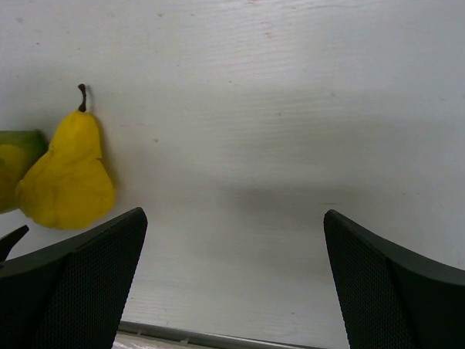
Give the along-axis distance from the fingertip plane to the pear at x=68, y=178. A rough figure will do.

2 inches

Lateral offset, tool tip to the pear at x=68, y=178? A rough figure will do.

Left 5 inches

Estimate depth: the rail at x=232, y=343. A rough figure will do.

12 inches

